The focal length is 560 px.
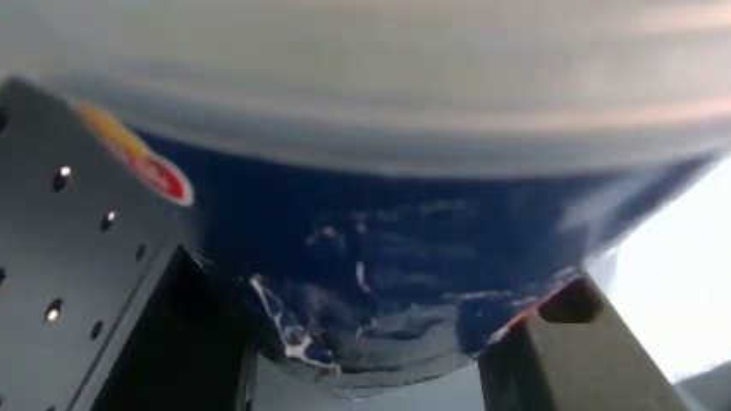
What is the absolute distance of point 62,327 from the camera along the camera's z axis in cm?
14.2

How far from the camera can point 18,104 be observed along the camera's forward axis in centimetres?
9.9

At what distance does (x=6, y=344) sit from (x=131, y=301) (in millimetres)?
49

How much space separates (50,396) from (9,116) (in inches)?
3.41

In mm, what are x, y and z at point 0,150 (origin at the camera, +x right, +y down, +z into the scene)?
(-68, -10, 100)

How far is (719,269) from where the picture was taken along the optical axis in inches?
9.77

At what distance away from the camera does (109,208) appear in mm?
143

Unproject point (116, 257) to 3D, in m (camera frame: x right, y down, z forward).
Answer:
(-0.069, 0.014, 0.155)

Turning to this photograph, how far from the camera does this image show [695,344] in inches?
9.19

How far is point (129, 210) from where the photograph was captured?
0.154 metres

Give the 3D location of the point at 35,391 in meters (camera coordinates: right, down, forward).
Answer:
(-0.084, 0.048, 0.141)

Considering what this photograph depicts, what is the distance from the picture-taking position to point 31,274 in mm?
123

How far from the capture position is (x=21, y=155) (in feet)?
0.347

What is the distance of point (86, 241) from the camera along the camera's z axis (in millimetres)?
139
